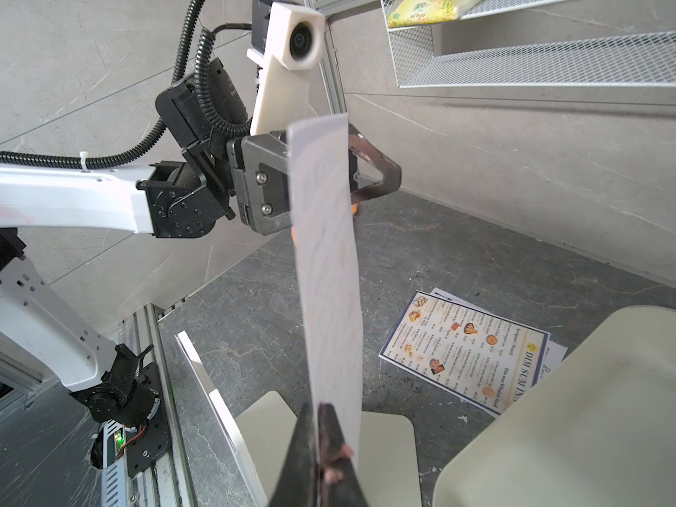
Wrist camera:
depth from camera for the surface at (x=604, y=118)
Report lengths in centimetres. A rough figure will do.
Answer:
42
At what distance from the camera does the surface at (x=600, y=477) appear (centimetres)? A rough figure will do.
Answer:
32
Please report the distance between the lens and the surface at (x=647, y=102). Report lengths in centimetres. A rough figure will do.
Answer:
38
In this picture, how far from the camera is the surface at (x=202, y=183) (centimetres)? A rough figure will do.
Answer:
27
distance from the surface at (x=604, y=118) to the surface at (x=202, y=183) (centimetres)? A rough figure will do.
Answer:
54
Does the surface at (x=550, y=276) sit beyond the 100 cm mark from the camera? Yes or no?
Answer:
no
